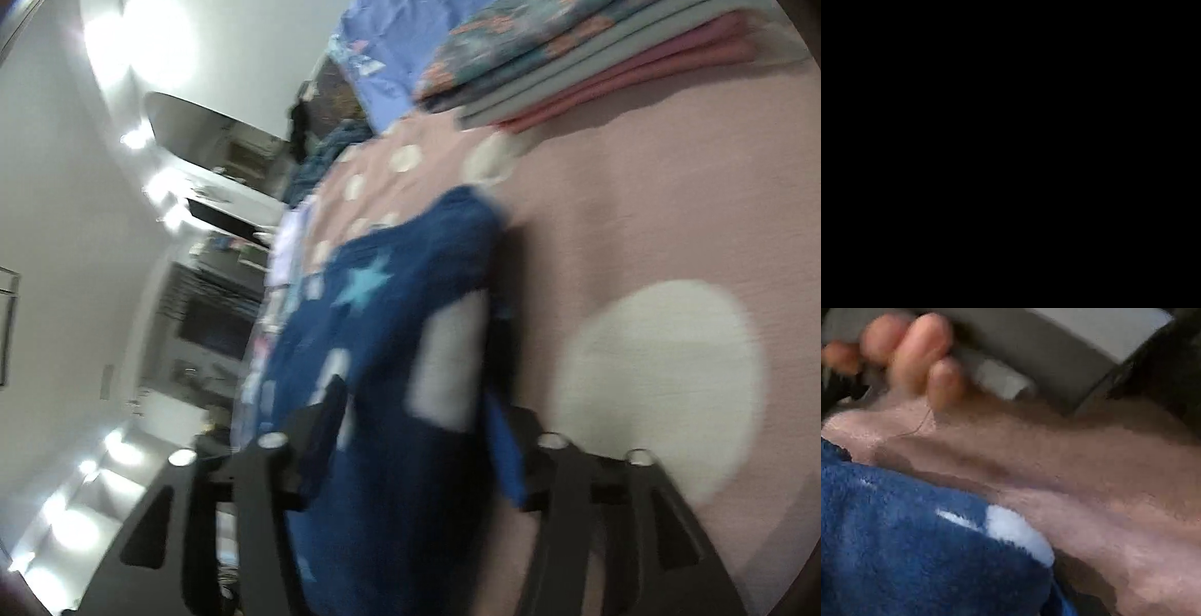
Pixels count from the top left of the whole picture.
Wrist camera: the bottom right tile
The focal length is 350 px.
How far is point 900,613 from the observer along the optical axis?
9.3 centimetres

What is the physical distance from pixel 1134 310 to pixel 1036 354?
1.19 inches

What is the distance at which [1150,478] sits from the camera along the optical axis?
13.1 cm

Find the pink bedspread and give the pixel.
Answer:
(1188, 536)

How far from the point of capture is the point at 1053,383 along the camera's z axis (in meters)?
0.09

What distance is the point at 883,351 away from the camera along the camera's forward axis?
4.32 inches

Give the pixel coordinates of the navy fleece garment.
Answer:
(848, 575)

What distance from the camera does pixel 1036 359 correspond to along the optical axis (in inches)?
3.66

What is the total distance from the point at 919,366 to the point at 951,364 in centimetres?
1.1

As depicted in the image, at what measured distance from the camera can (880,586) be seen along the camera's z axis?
3.85 inches

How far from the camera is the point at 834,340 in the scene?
4.63 inches

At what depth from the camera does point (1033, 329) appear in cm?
9.1

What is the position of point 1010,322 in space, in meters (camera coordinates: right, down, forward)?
(0.001, -0.039, 0.093)

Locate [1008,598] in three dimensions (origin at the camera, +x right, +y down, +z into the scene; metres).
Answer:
(0.001, 0.040, 0.098)
